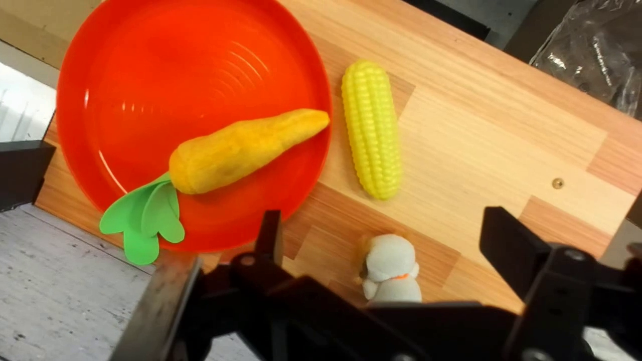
### need width of the yellow corn toy near (371,116)
(in inches)
1.3

### Give the depth of the yellow corn toy near (371,116) relative to the camera. (in inches)
9.2

### What is the true length of the yellow corn toy near (371,116), not its size in pixels, in inches?
3.6

